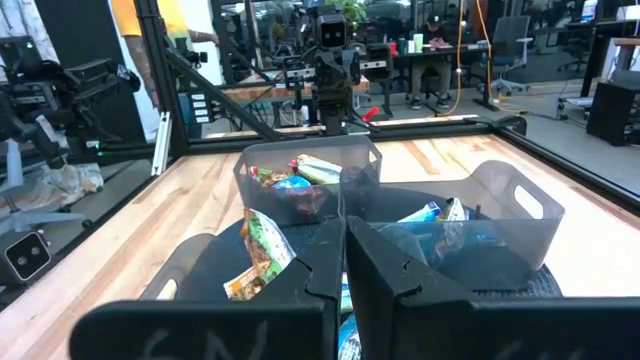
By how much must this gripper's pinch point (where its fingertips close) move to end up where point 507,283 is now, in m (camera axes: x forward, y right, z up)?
(0.178, 0.157, -0.075)

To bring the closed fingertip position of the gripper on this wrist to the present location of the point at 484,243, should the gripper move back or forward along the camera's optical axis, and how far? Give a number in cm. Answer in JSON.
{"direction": "forward", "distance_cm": 15.9}

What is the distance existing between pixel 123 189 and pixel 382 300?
10.526 feet

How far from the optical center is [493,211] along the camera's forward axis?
388mm

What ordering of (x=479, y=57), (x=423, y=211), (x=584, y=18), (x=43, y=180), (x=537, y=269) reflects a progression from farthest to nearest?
1. (x=479, y=57)
2. (x=584, y=18)
3. (x=43, y=180)
4. (x=423, y=211)
5. (x=537, y=269)

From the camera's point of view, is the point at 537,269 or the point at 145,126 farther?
the point at 145,126

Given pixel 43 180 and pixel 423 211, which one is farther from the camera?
pixel 43 180

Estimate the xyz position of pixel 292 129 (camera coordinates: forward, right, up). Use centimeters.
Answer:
(89.9, -7.1, 13.3)

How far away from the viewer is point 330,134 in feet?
2.433

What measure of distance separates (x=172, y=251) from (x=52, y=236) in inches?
89.03

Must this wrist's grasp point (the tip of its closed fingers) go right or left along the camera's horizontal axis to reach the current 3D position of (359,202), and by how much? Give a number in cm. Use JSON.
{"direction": "right", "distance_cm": 4.2}

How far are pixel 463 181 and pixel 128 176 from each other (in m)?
3.316

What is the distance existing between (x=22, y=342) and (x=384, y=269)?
382mm

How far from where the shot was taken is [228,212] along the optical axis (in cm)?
49.4

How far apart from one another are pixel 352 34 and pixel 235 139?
1.243 feet

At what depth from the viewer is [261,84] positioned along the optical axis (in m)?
1.800

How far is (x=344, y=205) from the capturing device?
0.405 m

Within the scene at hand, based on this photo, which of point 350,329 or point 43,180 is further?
point 43,180

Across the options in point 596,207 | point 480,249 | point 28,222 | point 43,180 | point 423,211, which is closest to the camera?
point 480,249

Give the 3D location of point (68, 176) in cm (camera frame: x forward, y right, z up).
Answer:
(269.7, -208.5, 1.2)

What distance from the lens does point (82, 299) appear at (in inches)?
13.37

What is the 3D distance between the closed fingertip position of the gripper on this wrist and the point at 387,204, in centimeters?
32.5

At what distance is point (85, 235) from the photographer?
46.0cm

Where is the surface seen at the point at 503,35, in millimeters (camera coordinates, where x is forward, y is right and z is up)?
(4650, 2669, 2051)

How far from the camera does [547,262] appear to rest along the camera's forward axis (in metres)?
0.336

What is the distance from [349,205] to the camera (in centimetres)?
40.9

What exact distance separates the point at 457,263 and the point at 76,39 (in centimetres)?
337.2
